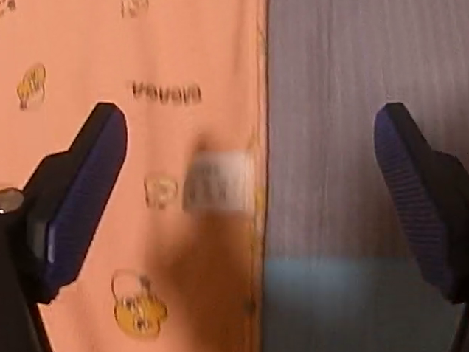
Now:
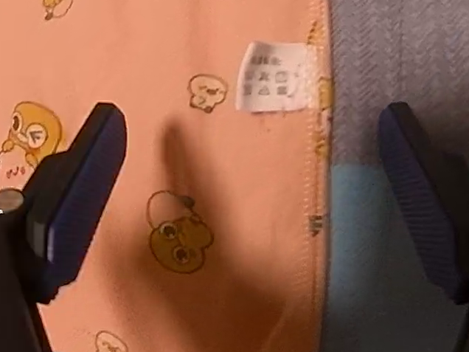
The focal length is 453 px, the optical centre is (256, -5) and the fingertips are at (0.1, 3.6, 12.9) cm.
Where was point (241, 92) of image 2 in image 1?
[188, 194]
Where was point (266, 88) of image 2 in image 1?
[209, 192]
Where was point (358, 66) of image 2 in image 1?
[290, 177]
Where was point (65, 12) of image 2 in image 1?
[37, 105]
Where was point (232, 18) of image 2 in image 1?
[182, 126]
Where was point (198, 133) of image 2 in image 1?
[153, 225]
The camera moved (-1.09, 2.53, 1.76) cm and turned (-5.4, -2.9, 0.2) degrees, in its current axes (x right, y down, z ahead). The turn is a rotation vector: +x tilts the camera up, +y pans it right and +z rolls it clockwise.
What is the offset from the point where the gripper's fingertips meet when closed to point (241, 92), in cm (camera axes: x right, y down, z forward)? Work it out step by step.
Same point in image 1: (188, 194)
Lens distortion: too large to triangulate
Estimated depth ≈ 13.3 cm
Right of the camera = (x - centre x) · depth / focal length = (241 - 256) · 13.3 / 453 = -0.4 cm
Down from the camera = (y - centre y) · depth / focal length = (92 - (-5)) · 13.3 / 453 = 2.8 cm
From the fingertips = (right, down, depth) - fingertips = (-0.4, 2.8, 13.3) - (0.1, 3.6, 12.9) = (-0.5, -0.8, 0.4) cm
Between the fingers? maybe
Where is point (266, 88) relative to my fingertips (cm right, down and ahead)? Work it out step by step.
Same point in image 1: (209, 192)
Lens distortion: too large to triangulate
Estimated depth ≈ 13.1 cm
Right of the camera = (x - centre x) · depth / focal length = (266 - 256) · 13.1 / 453 = 0.3 cm
Down from the camera = (y - centre y) · depth / focal length = (88 - (-5)) · 13.1 / 453 = 2.7 cm
From the fingertips = (right, down, depth) - fingertips = (0.3, 2.7, 13.1) - (0.1, 3.6, 12.9) = (0.2, -0.9, 0.2) cm
Between the fingers? yes
